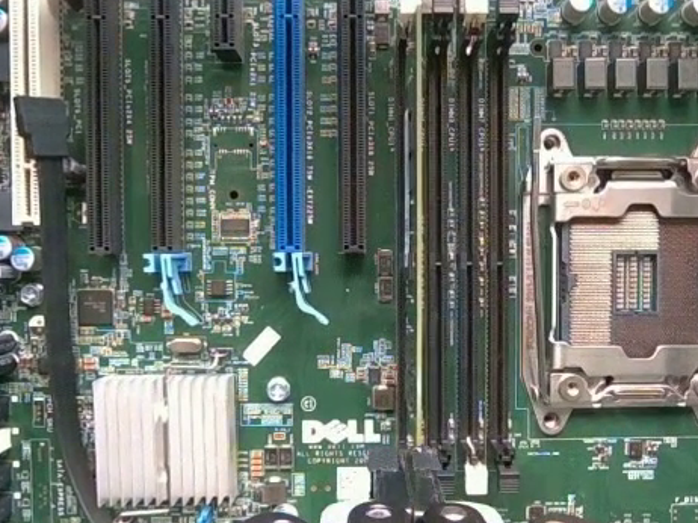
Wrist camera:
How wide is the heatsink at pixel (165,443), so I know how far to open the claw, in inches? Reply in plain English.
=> Edge to edge, the heatsink at pixel (165,443) spans 1.8 inches.
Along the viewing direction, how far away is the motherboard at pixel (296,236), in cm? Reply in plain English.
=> The motherboard at pixel (296,236) lies at roughly 19.6 centimetres from the camera.
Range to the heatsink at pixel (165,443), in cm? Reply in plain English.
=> The heatsink at pixel (165,443) is at a depth of 19.7 centimetres.
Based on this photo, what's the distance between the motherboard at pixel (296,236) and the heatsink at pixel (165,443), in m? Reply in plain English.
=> Taking depth into account, the motherboard at pixel (296,236) and the heatsink at pixel (165,443) are 0.082 metres apart.
